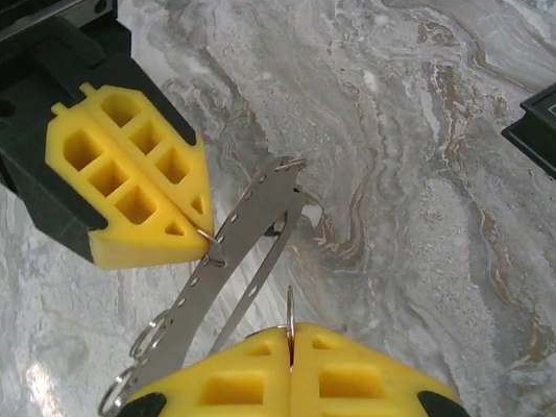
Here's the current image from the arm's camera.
Please report the distance between the lens and the spot at pixel 450,351. Report lengths in mm. Reply in plain English.
I'd say 299 mm.

How far into the scene is the perforated silver metal strip at 248,219, counting from the camera in mm? Reply in plain English.
It's 168 mm away.

From the camera's point of view, which is nearer: the spot at pixel 513,242 or the spot at pixel 130,21? Reply in plain English.
It's the spot at pixel 513,242.

